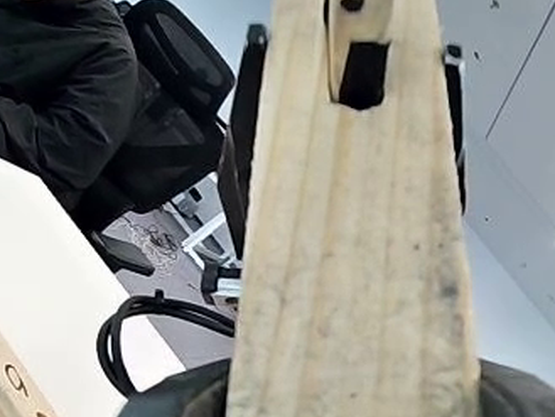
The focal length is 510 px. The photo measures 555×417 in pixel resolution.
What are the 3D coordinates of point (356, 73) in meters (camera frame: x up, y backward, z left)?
(0.027, -0.111, -0.016)

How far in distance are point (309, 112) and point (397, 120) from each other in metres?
0.02

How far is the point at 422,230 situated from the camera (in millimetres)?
91

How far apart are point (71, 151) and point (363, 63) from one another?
1.06 metres

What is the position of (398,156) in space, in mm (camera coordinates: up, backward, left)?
(10, -102, -24)

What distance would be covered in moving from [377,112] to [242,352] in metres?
0.06

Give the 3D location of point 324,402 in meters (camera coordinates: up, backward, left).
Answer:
(-0.029, -0.073, -0.007)

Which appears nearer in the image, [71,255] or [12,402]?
[12,402]

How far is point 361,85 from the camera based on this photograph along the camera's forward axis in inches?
4.34

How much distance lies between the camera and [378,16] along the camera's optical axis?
111 millimetres

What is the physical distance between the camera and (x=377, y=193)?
97 mm

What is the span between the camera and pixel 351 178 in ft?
0.33

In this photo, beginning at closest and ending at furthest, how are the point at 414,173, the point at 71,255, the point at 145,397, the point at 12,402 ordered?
1. the point at 145,397
2. the point at 414,173
3. the point at 12,402
4. the point at 71,255

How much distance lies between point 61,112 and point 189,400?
3.623ft

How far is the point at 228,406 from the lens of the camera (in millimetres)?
74

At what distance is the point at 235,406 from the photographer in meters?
0.07

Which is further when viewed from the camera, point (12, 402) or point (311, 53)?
point (12, 402)

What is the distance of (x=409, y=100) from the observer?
110 millimetres

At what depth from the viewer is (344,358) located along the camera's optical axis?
7.7 cm

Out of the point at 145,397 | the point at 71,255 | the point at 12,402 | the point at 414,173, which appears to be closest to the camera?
the point at 145,397

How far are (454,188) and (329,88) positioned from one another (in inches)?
1.35

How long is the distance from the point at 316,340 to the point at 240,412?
0.65 inches

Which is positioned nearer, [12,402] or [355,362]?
[355,362]
